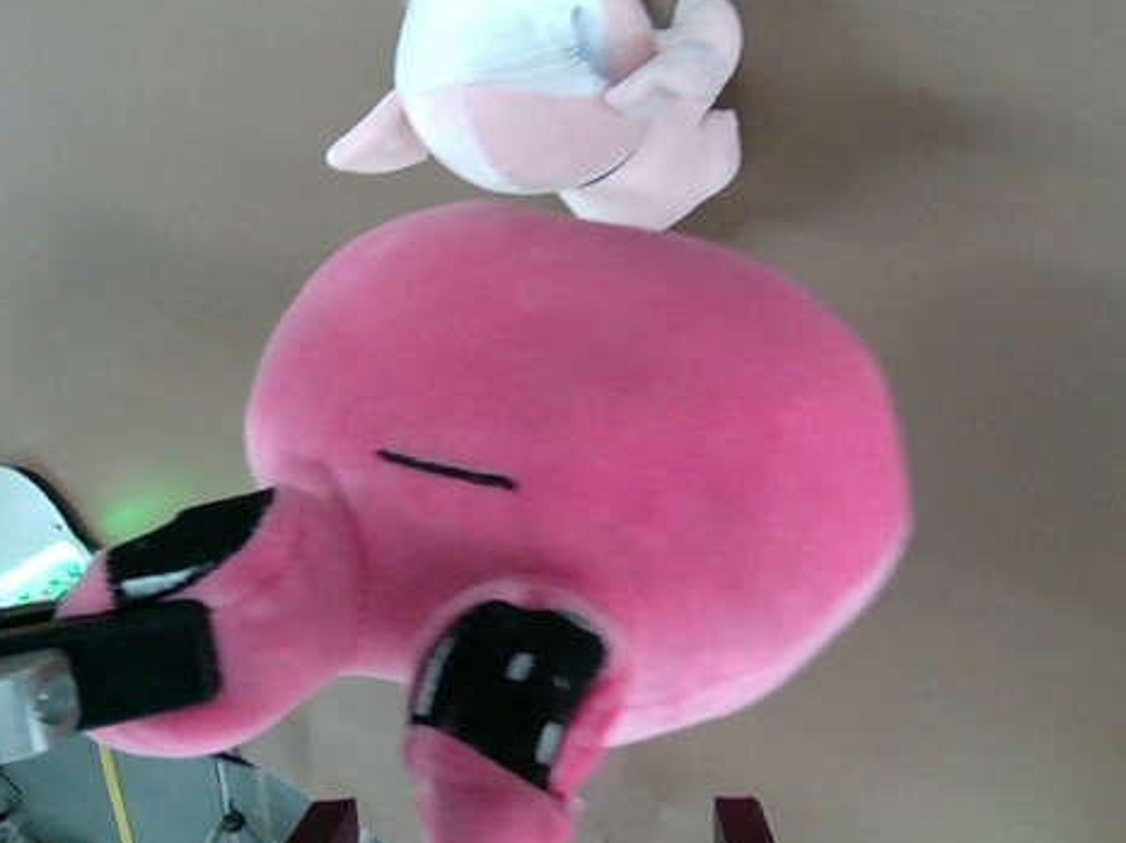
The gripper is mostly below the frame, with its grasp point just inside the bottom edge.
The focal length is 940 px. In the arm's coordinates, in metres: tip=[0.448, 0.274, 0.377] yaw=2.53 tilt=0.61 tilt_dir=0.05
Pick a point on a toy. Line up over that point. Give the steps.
Toy: at (576, 467)
Going straight down, the gripper lands at: (552, 812)
Offset right in the image ≈ -0.031 m (as if seen from straight overhead; perspective puts the point's pixel right of the landing spot)
Offset up in the image ≈ 0.034 m
Image right, in the arm's axes = (cos(yaw), sin(yaw)) = (cos(2.53), sin(2.53)) = (-0.819, 0.574)
Image up, in the arm's axes = (-sin(yaw), cos(yaw)) = (-0.574, -0.819)
Move = offset right × image right + offset up × image up = -0.031 × (-0.819, 0.574) + 0.034 × (-0.574, -0.819) = (0.006, -0.046) m
Goal = tip + move = (0.448, 0.274) + (0.006, -0.046) = (0.454, 0.228) m
Length of the move = √(0.006² + (-0.046)²) = 0.046 m
Lined up already (within 0.02 m)? 0.046 ≥ 0.02, so no
